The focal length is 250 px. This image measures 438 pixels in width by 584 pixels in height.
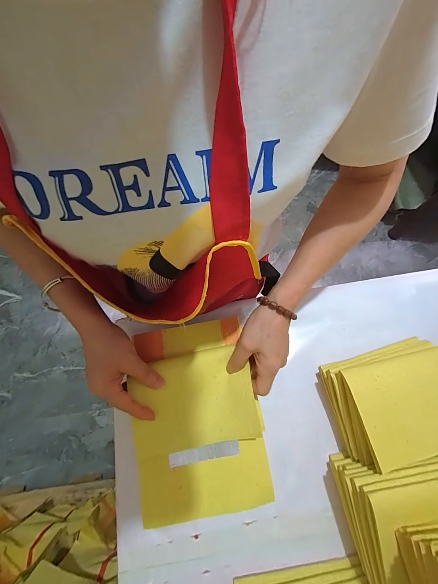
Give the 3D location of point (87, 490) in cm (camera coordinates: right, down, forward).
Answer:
(-53.4, 80.9, 101.7)

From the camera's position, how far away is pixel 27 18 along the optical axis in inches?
4.09

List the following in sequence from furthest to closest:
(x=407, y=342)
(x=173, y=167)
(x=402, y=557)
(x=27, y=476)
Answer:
(x=27, y=476) > (x=407, y=342) > (x=402, y=557) > (x=173, y=167)

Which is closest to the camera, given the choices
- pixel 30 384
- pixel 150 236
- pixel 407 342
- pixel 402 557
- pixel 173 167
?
pixel 173 167

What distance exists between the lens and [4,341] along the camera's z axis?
132.8 cm

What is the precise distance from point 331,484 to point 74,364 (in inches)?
50.57

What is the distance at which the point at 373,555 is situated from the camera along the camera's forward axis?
263 millimetres

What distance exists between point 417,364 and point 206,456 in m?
0.289

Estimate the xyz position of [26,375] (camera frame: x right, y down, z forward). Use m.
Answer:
(-0.976, 0.422, 1.269)

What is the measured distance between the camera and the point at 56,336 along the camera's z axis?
1318 millimetres

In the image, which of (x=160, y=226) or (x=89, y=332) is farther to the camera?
(x=89, y=332)

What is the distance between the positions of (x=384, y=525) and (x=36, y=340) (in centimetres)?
156.6

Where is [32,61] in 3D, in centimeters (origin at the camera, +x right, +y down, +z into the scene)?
(-8.5, -10.5, 11.4)

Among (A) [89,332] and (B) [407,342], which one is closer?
(A) [89,332]

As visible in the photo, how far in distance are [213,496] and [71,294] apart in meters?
0.293

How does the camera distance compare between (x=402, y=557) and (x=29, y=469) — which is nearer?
(x=402, y=557)

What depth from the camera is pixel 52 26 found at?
10.6cm

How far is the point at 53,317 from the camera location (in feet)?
4.443

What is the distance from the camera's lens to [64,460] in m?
1.137

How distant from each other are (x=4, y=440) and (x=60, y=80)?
1.598 metres

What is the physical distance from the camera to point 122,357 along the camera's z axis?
290 millimetres

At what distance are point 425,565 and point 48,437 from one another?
1.437 m

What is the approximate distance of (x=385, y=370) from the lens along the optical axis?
0.312 m
